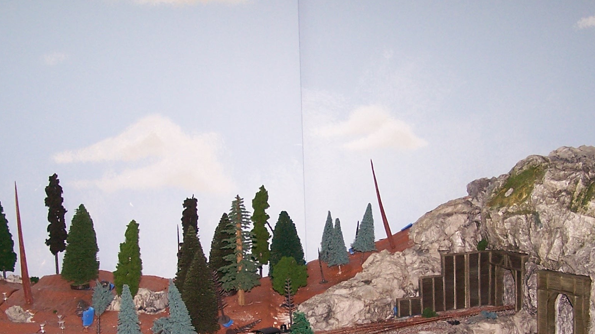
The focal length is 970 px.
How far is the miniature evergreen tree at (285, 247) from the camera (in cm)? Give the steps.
Opposite edges: (284, 210), (297, 262)
Real size ≈ 10.6 cm
Apparent size = √((297 − 284)² + (262 − 210)²) = 54 px
Depth = focal length × real size / apparent size = 970 × 10.6 / 54 = 190.4 cm
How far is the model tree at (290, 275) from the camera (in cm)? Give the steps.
Opposite edges: (284, 256), (284, 295)
Real size ≈ 7.4 cm
Apparent size = 295 − 256 = 39 px
Depth = focal length × real size / apparent size = 970 × 7.4 / 39 = 184.1 cm
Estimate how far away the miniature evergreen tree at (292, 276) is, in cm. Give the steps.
Opposite edges: (292, 256), (292, 294)
Real size ≈ 7.2 cm
Apparent size = 294 − 256 = 38 px
Depth = focal length × real size / apparent size = 970 × 7.2 / 38 = 183.8 cm
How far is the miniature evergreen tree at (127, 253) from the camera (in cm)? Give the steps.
Opposite edges: (138, 223), (132, 296)
Real size ≈ 12.7 cm
Apparent size = √((138 − 132)² + (296 − 223)²) = 73 px
Depth = focal length × real size / apparent size = 970 × 12.7 / 73 = 168.8 cm
